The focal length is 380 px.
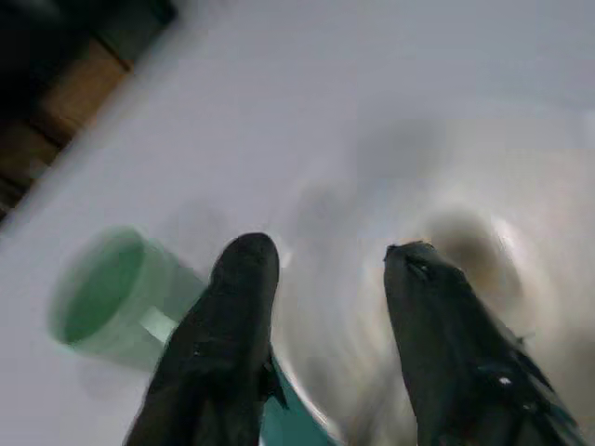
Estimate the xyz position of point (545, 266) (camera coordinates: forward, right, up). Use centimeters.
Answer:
(20.3, 13.1, -2.3)

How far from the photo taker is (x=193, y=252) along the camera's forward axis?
0.355m

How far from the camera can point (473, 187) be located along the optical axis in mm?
250

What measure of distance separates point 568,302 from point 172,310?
8.80 inches

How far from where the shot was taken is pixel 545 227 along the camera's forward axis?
0.214m

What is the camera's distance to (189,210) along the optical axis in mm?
396

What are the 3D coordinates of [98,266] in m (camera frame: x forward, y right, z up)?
(0.260, -0.139, -0.030)

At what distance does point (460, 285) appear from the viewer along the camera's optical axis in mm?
72

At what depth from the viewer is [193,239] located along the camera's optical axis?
0.366 meters

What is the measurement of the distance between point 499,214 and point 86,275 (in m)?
0.271

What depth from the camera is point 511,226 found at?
22.2 centimetres

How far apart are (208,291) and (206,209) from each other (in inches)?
12.54

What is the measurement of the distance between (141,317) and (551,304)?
0.233 meters

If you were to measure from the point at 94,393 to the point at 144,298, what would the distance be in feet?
0.433

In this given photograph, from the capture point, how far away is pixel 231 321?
67 millimetres

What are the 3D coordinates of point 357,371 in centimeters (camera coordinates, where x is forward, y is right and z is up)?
(18.7, 2.8, -7.3)

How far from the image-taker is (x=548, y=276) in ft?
0.655
